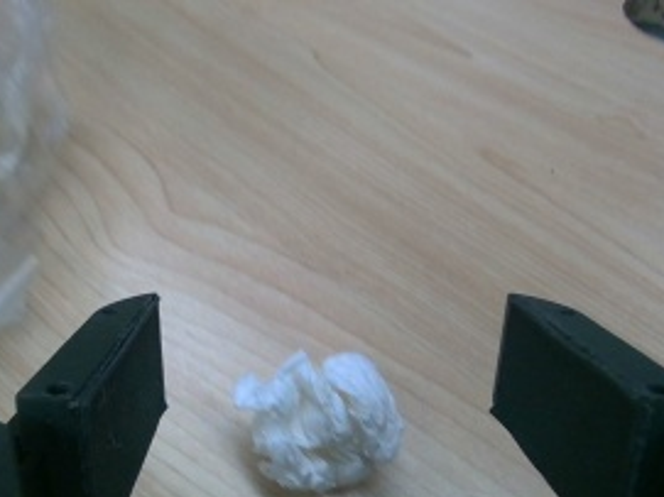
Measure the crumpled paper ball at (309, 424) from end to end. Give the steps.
Physical span ≈ 4.0 cm
Opposite edges: (252, 445), (393, 394)
Span in the image = √((393 − 252)² + (445 − 394)²) = 150 px
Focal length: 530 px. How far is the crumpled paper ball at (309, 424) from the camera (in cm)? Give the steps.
Distance = focal length × physical span / span in the image = 530 × 4.0 / 150 = 14.1 cm
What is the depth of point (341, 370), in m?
0.141
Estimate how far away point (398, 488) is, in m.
0.154
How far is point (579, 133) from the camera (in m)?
0.233
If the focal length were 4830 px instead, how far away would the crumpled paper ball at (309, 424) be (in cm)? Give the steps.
Distance = focal length × physical span / span in the image = 4830 × 4.0 / 150 = 128.8 cm
